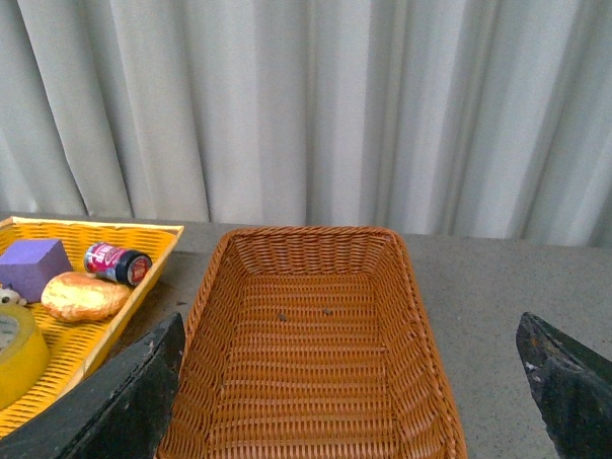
What's the range from the camera to the spot at <424, 368>? (Unit: centimeters) Leave out the unit.
36
The spot at <334, 213> or the spot at <600, 302>: which one is farther away from the camera?
spot at <334, 213>
In this picture, how far from the camera is the spot at <588, 270>? (Unit: centimeters) Leave out the unit.
59
I want to know how far the spot at <425, 190> is from the camera. (Unit: centimeters) Leave out the unit.
66
closest to cam between the spot at <568, 198> and the spot at <147, 363>?
spot at <147, 363>
Using depth, how far is the spot at <425, 190> from the spot at <588, 270>? (Unit: centimeters) Leave out the unit.
27
